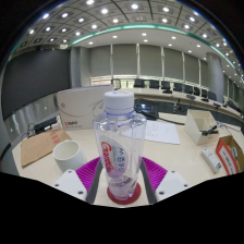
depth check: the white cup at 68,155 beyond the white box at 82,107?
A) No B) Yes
A
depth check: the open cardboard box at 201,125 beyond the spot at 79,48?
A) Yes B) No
B
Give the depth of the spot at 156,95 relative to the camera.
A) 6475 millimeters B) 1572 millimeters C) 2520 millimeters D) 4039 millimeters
B
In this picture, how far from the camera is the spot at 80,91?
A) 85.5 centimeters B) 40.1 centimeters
B
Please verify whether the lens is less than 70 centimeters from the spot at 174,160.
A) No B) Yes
B
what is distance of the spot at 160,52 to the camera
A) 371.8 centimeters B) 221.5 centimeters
A
